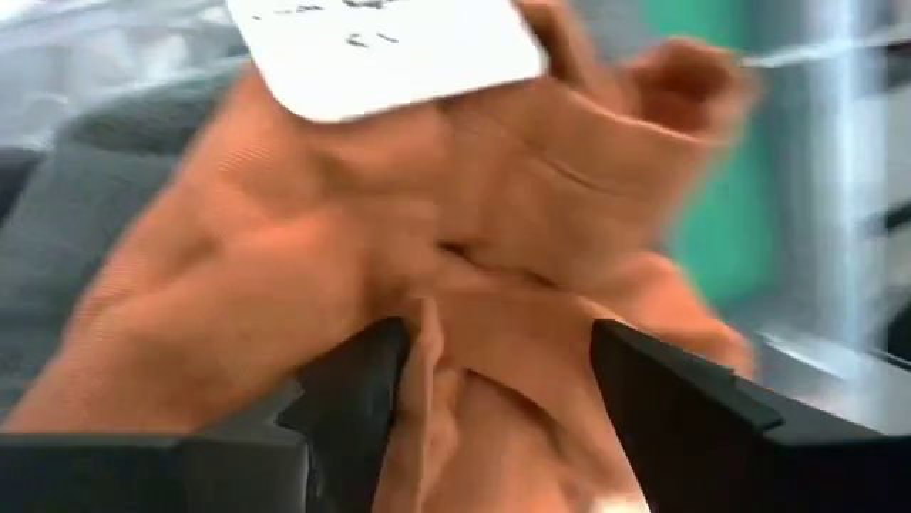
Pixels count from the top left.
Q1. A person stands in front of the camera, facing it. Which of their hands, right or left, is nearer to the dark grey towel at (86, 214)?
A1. Right

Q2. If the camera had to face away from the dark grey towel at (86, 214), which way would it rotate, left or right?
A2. Right

